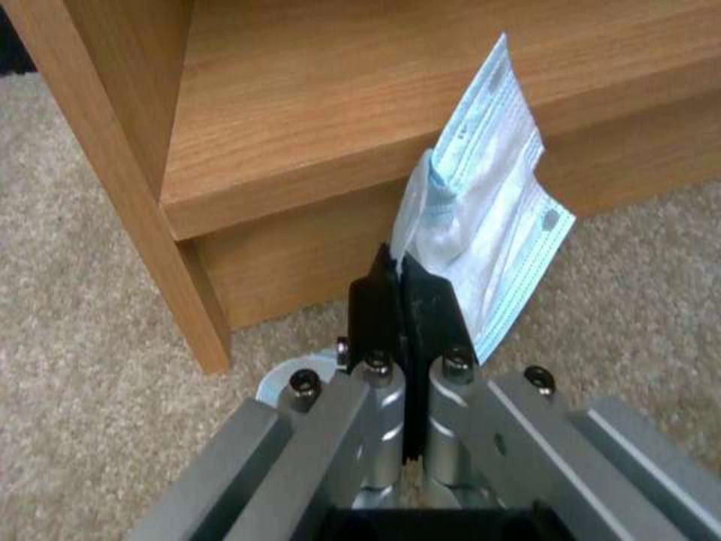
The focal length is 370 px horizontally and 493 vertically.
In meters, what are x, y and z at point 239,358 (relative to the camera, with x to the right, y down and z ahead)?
(-0.058, 0.031, 0.176)

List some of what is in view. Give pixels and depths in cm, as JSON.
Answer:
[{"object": "face mask", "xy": [487, 226], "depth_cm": 13.7}, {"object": "wooden nightstand", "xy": [316, 127], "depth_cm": 14.1}]

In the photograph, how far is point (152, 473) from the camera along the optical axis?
15.1 centimetres

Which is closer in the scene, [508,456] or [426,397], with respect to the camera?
[508,456]

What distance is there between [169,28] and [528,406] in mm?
185

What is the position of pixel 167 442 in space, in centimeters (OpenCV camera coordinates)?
(-8.3, 5.5, 15.7)

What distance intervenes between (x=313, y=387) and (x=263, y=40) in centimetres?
15.2

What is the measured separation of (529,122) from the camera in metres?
0.14

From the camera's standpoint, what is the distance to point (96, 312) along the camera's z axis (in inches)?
7.78

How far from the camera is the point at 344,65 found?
0.546ft

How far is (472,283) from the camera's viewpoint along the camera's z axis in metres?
0.14

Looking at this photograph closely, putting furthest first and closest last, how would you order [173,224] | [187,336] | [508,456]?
[187,336]
[173,224]
[508,456]

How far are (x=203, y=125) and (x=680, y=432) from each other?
21.0cm

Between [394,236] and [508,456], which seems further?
[394,236]

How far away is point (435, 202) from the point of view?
0.13 metres

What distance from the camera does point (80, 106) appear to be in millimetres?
99

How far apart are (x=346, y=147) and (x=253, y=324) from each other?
0.09 meters

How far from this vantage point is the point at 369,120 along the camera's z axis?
14.1 cm
